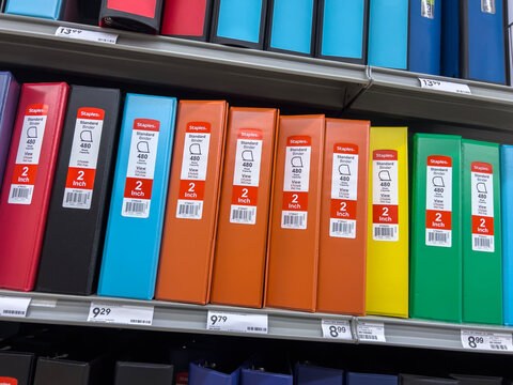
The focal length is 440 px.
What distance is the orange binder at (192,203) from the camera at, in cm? 64.2 cm
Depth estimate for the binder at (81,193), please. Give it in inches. 24.8 in
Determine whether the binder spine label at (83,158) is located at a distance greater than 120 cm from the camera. nope
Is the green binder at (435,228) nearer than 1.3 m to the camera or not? yep
